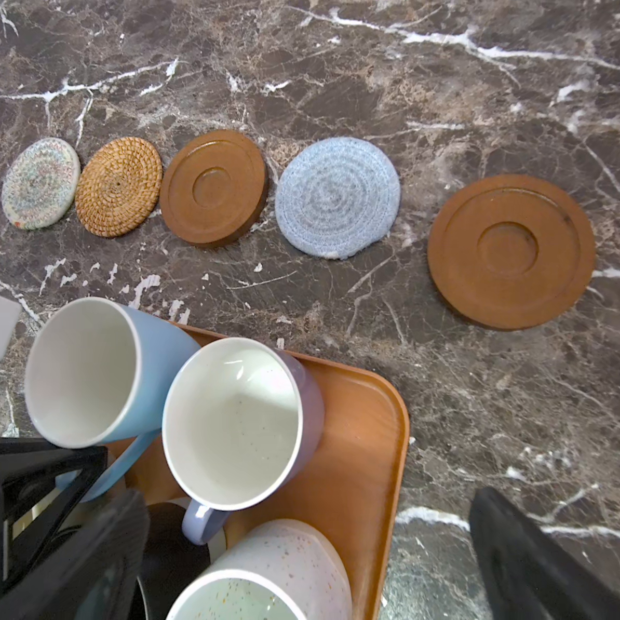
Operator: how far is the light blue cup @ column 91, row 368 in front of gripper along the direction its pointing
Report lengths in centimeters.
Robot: Still 13.8 cm.
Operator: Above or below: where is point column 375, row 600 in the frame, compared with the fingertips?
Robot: Point column 375, row 600 appears below the fingertips in the frame.
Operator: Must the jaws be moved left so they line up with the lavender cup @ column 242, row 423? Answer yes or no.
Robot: Yes
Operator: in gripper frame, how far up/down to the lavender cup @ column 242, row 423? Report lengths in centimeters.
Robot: The TCP, moving up or down in the gripper frame to center on the lavender cup @ column 242, row 423, needs to go 11.3 cm down.
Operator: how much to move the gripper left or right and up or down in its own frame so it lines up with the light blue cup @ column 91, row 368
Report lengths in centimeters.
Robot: The gripper should go 14.5 cm left and 5.6 cm down.
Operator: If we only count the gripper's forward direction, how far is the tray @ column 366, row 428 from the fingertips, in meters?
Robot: 0.131 m in the pointing direction.
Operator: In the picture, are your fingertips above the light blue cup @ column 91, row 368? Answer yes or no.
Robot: No.
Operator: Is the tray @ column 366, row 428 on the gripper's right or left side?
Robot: Looks like right.
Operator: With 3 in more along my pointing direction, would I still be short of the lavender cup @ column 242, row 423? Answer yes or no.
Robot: Yes
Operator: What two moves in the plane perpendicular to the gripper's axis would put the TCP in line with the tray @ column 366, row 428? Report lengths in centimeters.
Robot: The alignment correction needed for the tray @ column 366, row 428 in the end effector's frame is 4.7 cm right and 10.2 cm down.
